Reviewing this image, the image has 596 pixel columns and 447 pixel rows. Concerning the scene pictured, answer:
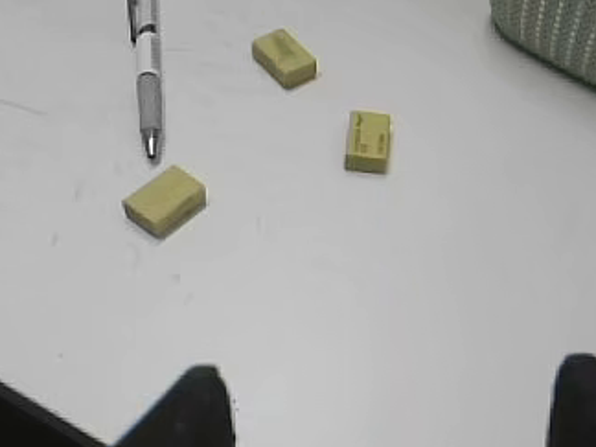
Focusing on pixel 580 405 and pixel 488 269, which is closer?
pixel 580 405

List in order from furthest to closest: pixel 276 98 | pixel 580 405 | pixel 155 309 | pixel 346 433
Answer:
1. pixel 276 98
2. pixel 155 309
3. pixel 346 433
4. pixel 580 405

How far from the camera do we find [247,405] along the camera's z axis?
1.218 feet

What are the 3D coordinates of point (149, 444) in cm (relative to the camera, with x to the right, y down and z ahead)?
(-1.5, 2.3, 9.6)

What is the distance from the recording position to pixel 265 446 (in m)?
0.361

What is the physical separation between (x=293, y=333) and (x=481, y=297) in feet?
0.286

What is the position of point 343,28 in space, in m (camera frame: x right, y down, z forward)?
(0.026, -0.112, 0.521)

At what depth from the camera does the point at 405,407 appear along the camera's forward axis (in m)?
0.370

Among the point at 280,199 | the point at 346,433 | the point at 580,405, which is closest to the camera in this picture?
the point at 580,405

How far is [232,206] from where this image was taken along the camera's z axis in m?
0.437

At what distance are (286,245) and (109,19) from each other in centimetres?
18.4

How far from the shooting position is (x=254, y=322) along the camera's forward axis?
1.300ft

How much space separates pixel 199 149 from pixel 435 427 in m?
0.185

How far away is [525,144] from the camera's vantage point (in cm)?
46.7

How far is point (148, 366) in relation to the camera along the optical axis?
0.383m

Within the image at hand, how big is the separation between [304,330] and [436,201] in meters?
0.099

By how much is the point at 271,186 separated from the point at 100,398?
13.1 cm

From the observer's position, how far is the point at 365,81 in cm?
49.4

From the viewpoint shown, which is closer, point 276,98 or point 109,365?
point 109,365

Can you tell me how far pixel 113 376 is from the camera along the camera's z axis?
0.381 metres

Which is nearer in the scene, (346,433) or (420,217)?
(346,433)

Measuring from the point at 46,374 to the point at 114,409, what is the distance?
0.033 metres

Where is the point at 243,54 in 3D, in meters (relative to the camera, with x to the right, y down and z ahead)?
(-0.029, -0.093, 0.505)
